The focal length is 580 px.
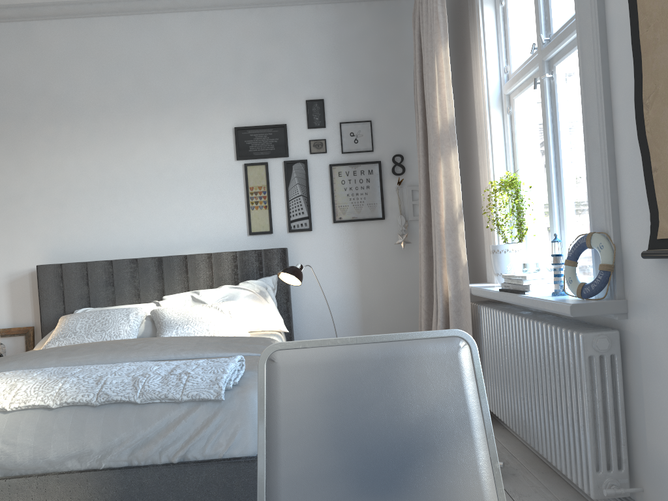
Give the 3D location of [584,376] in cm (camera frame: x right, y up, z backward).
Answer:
(81, -38, -188)

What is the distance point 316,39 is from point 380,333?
2.12 meters

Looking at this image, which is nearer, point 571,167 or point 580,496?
point 580,496

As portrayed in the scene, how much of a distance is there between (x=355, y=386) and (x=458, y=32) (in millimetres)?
3094

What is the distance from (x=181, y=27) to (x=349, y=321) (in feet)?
7.81

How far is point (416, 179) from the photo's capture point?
4.11 metres

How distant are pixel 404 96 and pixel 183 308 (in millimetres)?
2118

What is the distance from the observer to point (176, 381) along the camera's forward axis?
1.96 meters

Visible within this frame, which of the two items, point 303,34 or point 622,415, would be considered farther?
point 303,34

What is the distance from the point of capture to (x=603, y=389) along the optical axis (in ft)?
6.31

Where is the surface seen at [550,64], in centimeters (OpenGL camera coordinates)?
(95, 86, -253)

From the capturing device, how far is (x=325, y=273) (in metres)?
4.09

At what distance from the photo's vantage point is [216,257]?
3.90 m

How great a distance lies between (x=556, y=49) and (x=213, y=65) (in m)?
2.47

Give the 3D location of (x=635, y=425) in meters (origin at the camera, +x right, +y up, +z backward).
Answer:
(0.97, -0.53, -1.86)

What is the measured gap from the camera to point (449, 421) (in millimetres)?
1072

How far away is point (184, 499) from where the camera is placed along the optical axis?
1.88m

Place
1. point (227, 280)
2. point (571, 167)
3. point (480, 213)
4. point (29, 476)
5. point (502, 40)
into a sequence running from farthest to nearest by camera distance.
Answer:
1. point (227, 280)
2. point (480, 213)
3. point (502, 40)
4. point (571, 167)
5. point (29, 476)

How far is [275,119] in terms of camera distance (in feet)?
13.4

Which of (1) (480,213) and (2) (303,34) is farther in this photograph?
(2) (303,34)

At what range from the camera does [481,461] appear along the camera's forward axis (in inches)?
41.5

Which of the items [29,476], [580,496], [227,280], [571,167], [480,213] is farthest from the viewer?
[227,280]

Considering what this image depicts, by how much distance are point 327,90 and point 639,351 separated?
290cm
